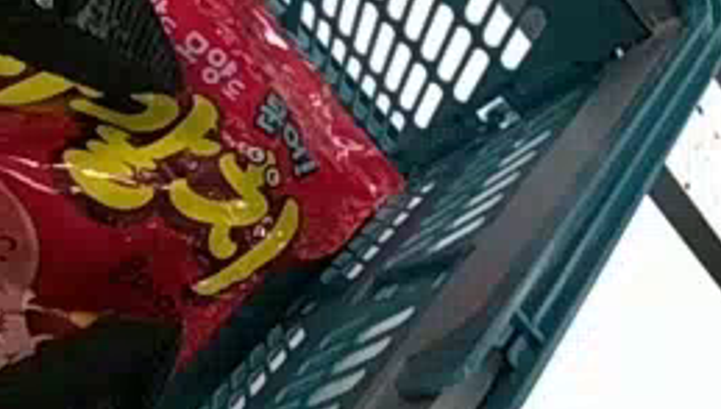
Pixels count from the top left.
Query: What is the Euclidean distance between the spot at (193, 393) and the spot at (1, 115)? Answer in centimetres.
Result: 12.0
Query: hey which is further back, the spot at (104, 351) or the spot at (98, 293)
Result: spot at (98, 293)
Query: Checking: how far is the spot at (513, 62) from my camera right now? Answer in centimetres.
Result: 25.0
